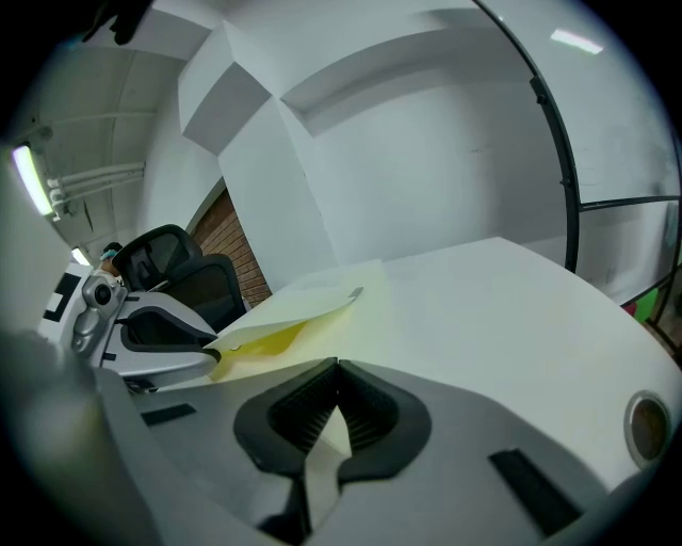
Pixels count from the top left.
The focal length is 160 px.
**Question:** How much distance separates the camera from pixel (375, 230)? Report lengths in mm. A rough figure will do. Say it as you would aloud.
**Answer:** six hundred thirty-one millimetres

**Question:** How much farther off is pixel (256, 300) than pixel (394, 149)? Report lengths in mm. A rough figure will do. Say it as you would aloud.
**Answer:** six hundred fifty-three millimetres

**Question:** How do pixel (288, 267) and pixel (406, 181) compare, which is closer to the camera?
**Answer:** pixel (406, 181)

**Question:** Depth estimate for pixel (337, 252), please. Report lengths in mm. A rough figure will do. Say it as you would aloud.
**Answer:** five hundred forty-five millimetres

**Question:** Where along the depth axis is pixel (401, 237), counting from the camera? Report lengths in mm. A rough figure will do. Say it as you would aloud.
**Answer:** six hundred five millimetres

**Question:** How far is pixel (394, 149) located from pixel (256, 300)? Report lengths in mm. A rough figure will do. Say it as you would aloud.
**Answer:** one thousand two hundred forty millimetres

**Question:** distance from pixel (337, 252) to pixel (375, 230)? Report lengths in mm. A rough figure will do. Say it as you would aloud.
**Answer:** two hundred five millimetres

